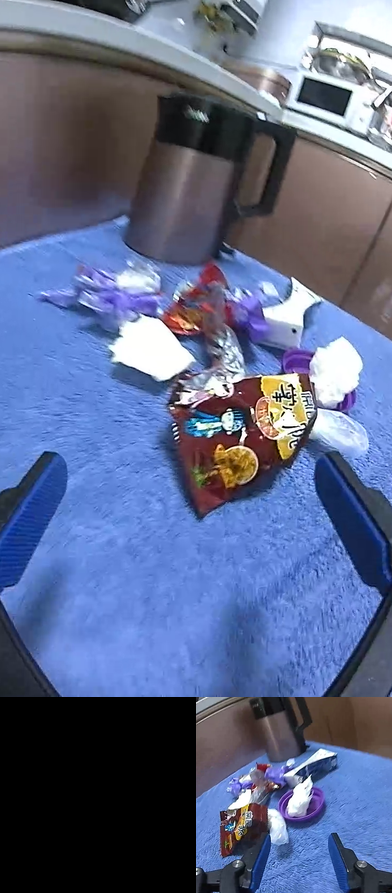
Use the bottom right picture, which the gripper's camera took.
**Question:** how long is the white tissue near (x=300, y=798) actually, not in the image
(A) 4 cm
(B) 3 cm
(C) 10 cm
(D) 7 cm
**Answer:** D

